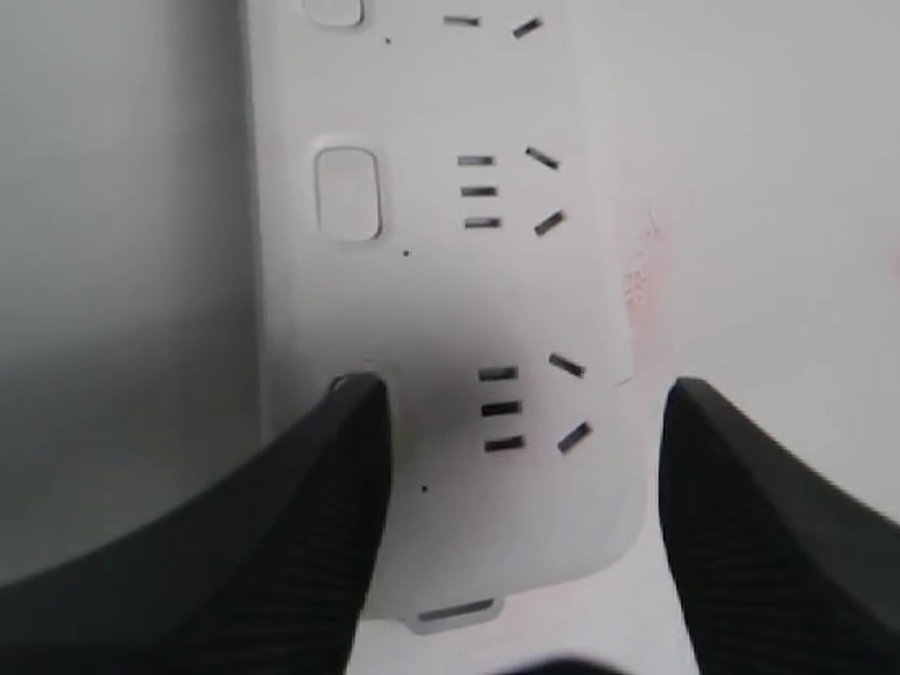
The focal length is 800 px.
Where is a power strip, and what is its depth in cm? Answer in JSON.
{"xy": [438, 260], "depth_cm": 15.4}
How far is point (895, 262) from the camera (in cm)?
23.8
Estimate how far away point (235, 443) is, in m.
0.16
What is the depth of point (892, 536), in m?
0.07
